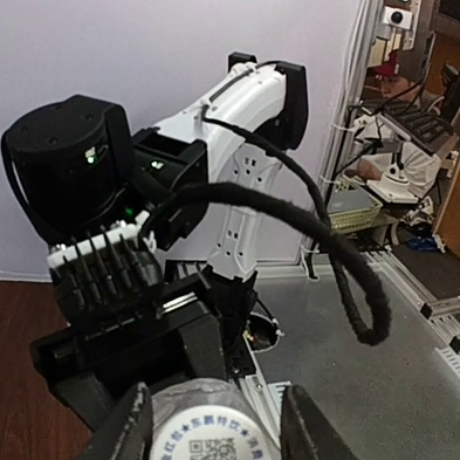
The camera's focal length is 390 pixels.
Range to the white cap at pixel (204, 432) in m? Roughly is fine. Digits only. 0.08
